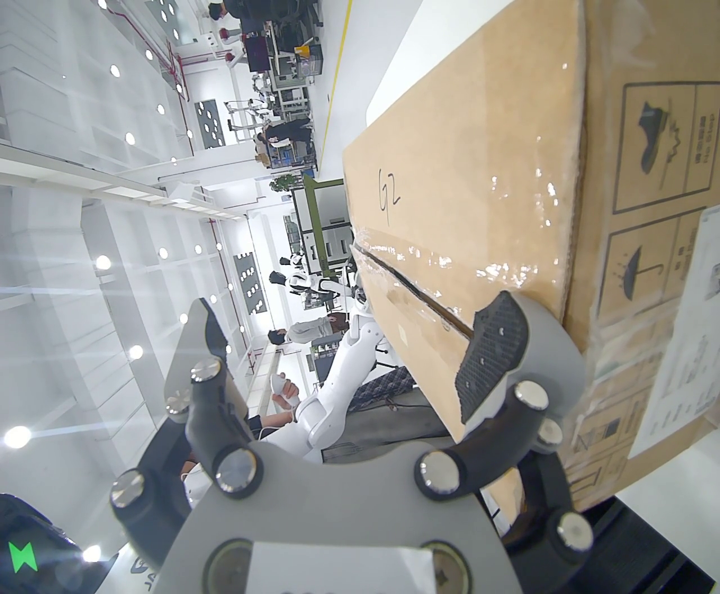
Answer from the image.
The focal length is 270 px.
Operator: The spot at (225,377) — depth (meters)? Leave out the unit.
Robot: 0.084
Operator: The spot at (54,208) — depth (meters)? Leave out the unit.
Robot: 3.452
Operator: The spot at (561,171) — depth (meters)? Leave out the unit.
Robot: 0.062
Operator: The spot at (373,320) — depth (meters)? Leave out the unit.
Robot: 0.582
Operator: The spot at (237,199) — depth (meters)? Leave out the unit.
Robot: 6.343
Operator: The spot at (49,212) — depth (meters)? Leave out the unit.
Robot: 3.379
